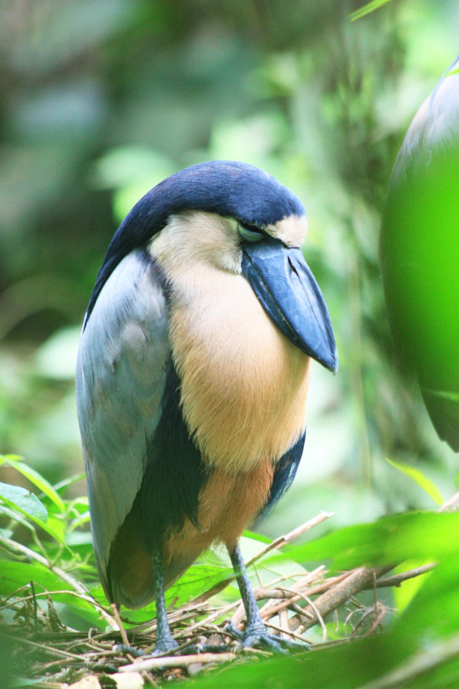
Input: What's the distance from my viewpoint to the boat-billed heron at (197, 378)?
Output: about 75.7 cm
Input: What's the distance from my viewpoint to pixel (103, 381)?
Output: about 79.5 cm
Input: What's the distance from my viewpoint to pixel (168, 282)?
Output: about 77.1 cm
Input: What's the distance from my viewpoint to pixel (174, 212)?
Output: about 78.2 cm
